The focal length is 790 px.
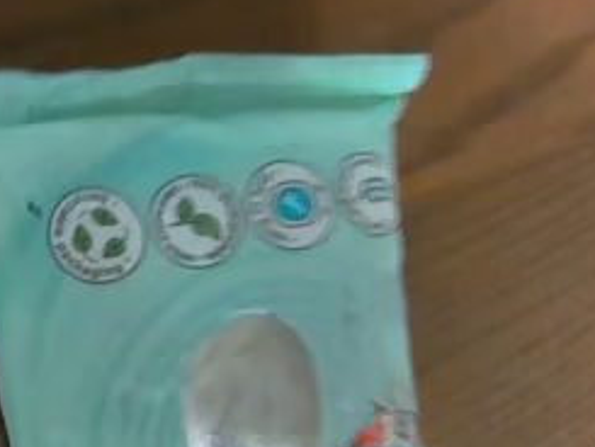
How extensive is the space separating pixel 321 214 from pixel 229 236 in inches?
0.67

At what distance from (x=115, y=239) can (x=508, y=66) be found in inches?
4.87

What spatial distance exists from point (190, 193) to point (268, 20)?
0.06 metres

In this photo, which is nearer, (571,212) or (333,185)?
(333,185)

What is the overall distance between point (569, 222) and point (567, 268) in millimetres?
12

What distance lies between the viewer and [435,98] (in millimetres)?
188

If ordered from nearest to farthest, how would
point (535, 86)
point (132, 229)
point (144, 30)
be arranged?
point (132, 229) → point (144, 30) → point (535, 86)

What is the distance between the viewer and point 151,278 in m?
0.12

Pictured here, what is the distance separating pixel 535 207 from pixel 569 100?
1.20 inches

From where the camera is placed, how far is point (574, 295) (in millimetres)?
213

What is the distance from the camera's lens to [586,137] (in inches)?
8.57

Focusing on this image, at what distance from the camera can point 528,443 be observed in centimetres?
20.1

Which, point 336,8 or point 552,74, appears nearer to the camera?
point 336,8

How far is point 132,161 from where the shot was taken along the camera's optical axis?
11.6 cm

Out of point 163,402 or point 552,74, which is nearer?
point 163,402

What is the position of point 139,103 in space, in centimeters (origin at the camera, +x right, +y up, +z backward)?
(-2.5, 1.9, -12.2)

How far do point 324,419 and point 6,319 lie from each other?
0.171 feet

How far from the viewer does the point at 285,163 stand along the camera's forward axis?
12.9cm

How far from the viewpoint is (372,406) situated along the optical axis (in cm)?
13.1

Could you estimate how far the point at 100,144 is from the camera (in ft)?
0.38

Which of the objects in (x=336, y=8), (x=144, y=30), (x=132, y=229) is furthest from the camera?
(x=336, y=8)

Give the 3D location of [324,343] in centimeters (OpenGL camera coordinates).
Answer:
(0.4, -1.9, -12.7)

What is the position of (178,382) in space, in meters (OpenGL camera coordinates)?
(-0.018, -0.024, -0.116)
